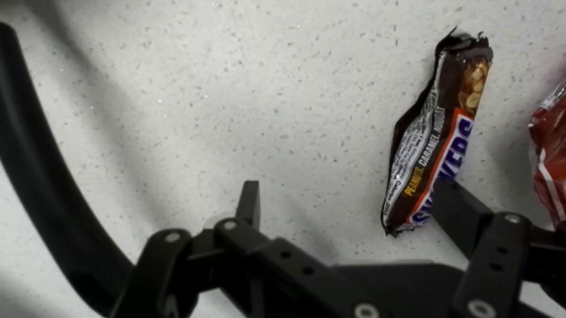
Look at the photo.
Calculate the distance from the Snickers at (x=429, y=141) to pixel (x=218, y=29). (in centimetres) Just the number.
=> 14.0
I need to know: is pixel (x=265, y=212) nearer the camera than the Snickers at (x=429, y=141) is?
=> no
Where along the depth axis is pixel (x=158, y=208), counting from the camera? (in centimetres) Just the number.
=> 25.2
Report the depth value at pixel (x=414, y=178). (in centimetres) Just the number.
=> 19.4
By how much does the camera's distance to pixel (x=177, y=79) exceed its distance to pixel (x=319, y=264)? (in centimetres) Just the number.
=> 12.4
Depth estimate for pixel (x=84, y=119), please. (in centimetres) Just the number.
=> 22.8
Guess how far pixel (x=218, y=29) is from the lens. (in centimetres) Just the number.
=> 19.4
